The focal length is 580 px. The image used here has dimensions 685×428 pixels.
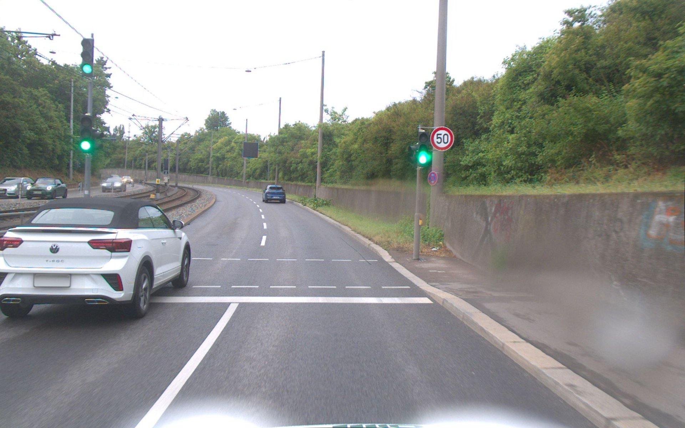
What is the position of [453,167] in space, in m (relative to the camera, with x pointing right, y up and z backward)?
(3.74, 1.48, -20.52)

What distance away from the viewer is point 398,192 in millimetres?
23130

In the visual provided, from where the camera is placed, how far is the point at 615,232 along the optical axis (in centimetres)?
800

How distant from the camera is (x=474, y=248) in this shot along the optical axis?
1414 centimetres

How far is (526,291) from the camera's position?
9916mm

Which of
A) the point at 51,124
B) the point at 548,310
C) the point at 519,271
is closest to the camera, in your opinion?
the point at 548,310

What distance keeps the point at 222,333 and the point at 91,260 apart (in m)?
1.66

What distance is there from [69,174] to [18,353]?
72.0 metres

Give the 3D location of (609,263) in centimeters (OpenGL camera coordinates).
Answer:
(363, -69, -799)

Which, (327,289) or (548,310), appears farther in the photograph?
(327,289)

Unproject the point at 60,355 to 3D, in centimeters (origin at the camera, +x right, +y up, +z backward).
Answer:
(-300, -144, -601)

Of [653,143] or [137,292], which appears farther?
[653,143]

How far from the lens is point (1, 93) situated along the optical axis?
47.9 meters

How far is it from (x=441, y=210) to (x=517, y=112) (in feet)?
13.4

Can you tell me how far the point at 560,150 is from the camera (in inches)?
519

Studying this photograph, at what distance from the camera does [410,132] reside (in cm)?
2317

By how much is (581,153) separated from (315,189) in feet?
118

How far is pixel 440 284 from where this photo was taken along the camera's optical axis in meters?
10.9

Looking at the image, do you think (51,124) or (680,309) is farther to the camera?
(51,124)

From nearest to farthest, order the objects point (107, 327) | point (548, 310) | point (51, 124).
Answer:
1. point (107, 327)
2. point (548, 310)
3. point (51, 124)

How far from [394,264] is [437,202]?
4674mm

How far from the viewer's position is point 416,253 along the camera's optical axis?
15.0 metres

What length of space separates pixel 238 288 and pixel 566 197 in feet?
19.0
